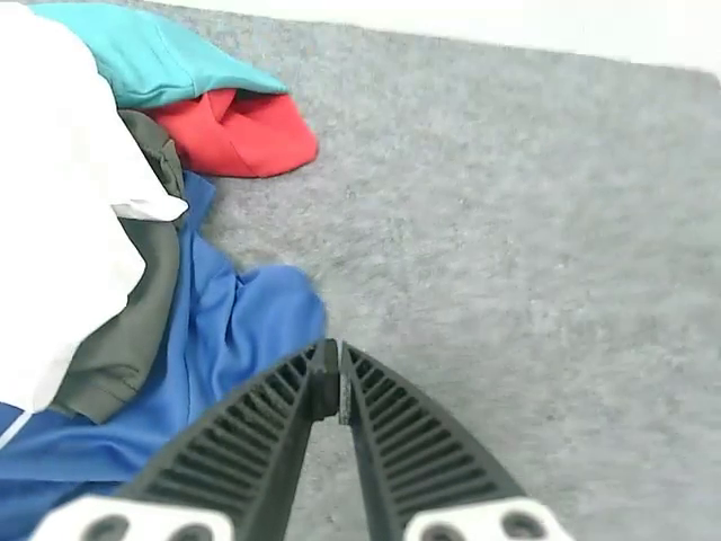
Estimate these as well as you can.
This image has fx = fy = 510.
<question>Along the viewing direction, how far away is pixel (62, 381)? Tell me briefly.</question>
<answer>Approximately 20.9 cm.</answer>
<question>For this photo, is pixel (568, 60) or pixel (400, 407) closer to the camera? Answer in a sentence.</question>
<answer>Pixel (400, 407) sits closer.</answer>
<question>Tell me how far into the scene pixel (255, 369) sits, measured from the camera. Tell me briefly.</question>
<answer>Close to 24.5 cm.</answer>
